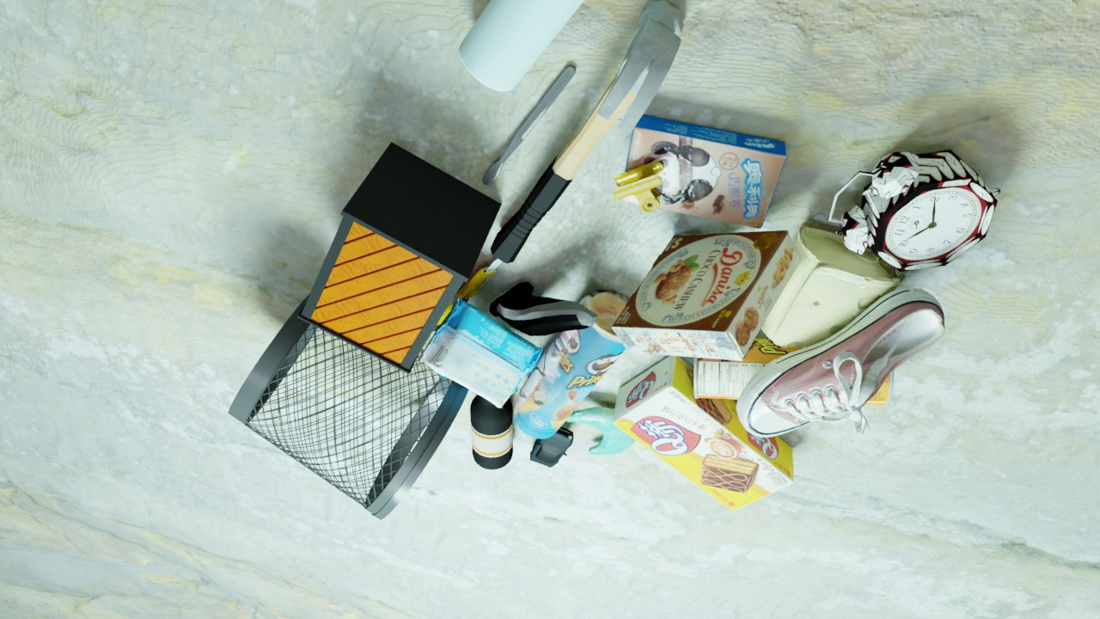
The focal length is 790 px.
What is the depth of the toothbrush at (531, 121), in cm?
82.0
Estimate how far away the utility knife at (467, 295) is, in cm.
97.8
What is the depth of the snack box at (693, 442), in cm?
103.1
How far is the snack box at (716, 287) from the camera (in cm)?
80.1
